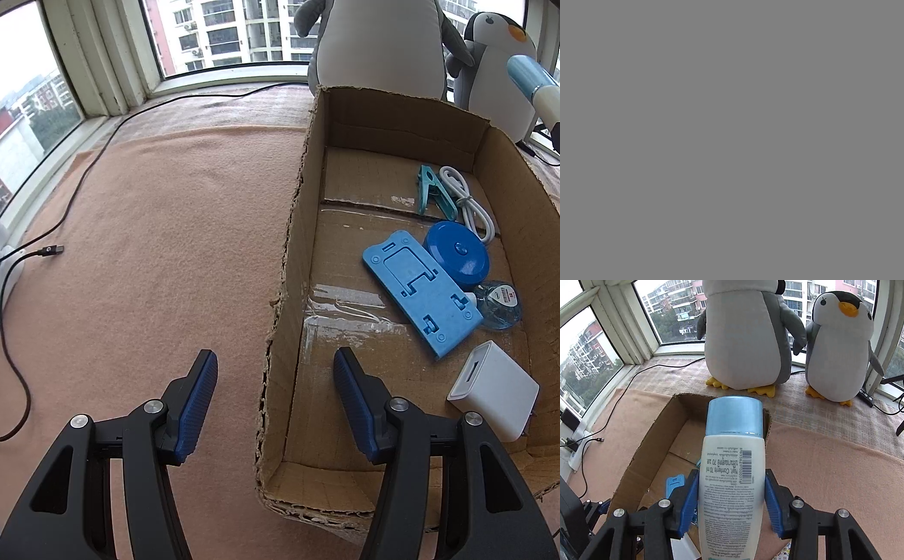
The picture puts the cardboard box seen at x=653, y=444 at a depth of 0.224 m.
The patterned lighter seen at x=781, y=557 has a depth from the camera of 0.137 m.
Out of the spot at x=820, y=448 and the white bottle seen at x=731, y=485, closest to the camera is the white bottle seen at x=731, y=485.
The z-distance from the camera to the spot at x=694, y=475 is 0.100 m.
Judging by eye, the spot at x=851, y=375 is 0.209 m from the camera.
